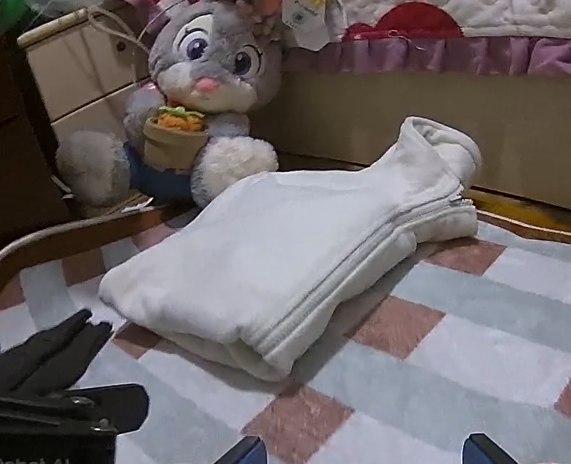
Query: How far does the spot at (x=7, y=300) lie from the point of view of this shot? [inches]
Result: 22.6 inches from the camera.
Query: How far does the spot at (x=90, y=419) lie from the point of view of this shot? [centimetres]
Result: About 14.6 centimetres.
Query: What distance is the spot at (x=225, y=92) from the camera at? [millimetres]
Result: Its depth is about 733 millimetres.
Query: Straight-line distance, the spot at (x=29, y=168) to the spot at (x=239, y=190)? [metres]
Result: About 0.287 metres, straight-line.
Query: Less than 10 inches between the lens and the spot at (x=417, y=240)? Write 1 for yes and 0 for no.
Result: 0
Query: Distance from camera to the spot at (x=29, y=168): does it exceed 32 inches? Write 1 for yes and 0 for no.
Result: 0
